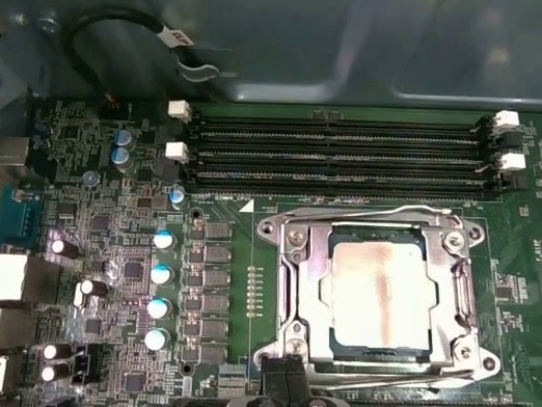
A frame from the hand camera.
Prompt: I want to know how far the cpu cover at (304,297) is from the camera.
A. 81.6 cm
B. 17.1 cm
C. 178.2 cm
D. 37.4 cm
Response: B.

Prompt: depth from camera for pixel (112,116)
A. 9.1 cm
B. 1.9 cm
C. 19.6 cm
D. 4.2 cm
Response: C.

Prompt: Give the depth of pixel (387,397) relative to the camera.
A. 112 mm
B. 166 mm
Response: B.

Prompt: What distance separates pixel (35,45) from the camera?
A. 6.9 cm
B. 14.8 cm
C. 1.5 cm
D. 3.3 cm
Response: B.

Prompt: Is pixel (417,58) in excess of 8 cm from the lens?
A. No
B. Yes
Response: B.

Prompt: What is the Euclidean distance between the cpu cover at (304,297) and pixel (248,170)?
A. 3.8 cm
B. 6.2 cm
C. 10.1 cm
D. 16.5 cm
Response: B.

